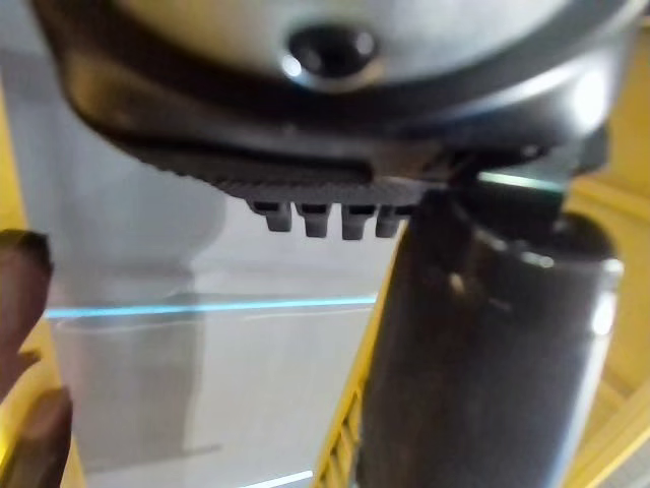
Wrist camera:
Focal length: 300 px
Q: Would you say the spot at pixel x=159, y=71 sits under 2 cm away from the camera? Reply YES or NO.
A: NO.
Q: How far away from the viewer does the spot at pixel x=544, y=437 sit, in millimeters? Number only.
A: 46
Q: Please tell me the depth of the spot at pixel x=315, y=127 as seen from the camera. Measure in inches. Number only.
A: 1.8
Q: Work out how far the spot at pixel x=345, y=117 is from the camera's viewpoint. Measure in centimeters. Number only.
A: 4.5
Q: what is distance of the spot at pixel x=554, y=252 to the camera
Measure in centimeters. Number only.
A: 4.0
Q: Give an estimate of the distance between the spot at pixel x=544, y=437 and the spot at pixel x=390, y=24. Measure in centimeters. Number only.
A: 6.7
